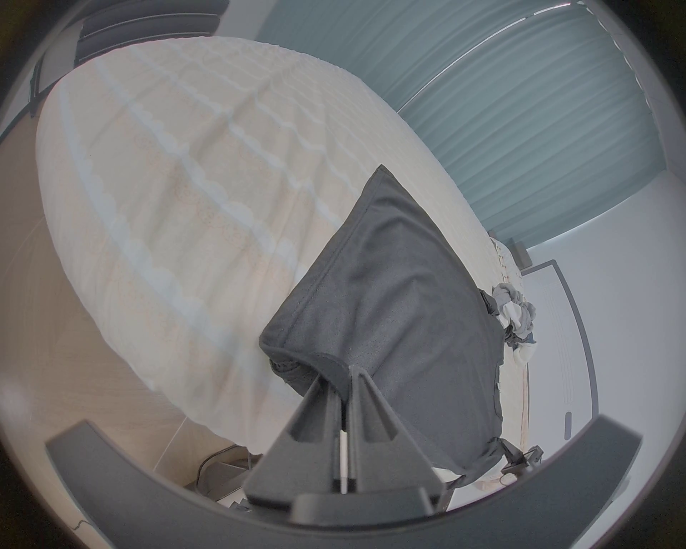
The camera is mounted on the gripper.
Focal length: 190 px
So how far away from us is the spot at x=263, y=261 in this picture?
Approximately 5.3 in
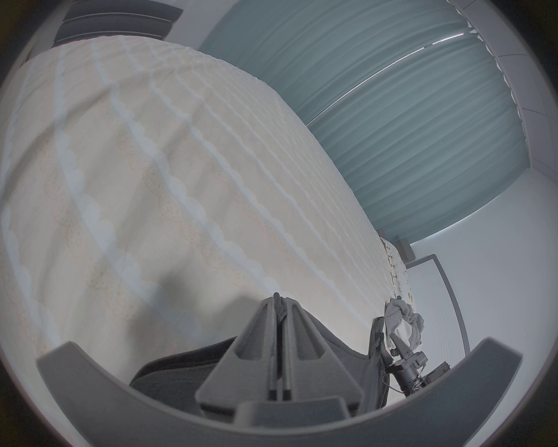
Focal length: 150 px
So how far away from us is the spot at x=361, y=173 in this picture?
Approximately 51.0 in
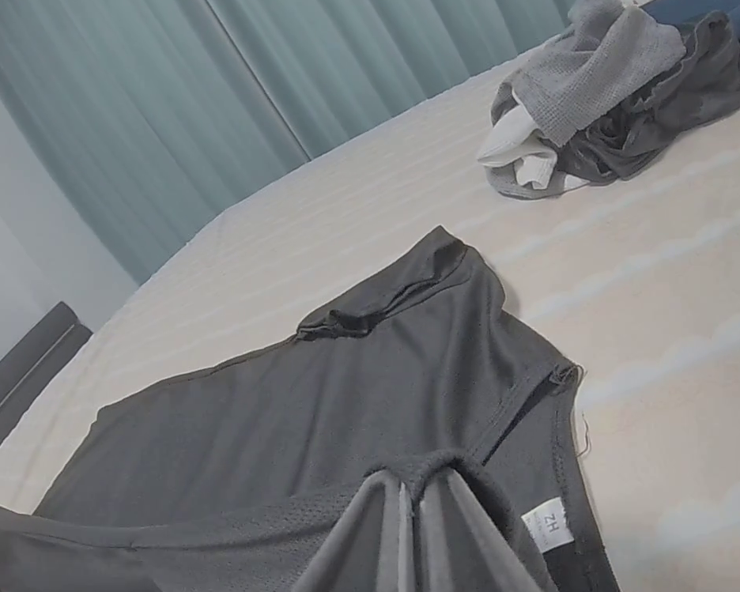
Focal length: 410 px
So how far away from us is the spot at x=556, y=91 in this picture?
Approximately 10.9 in
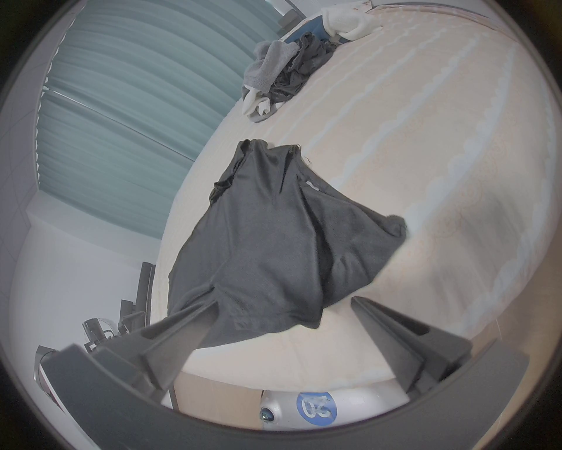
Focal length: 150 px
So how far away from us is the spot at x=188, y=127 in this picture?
Approximately 47.6 in
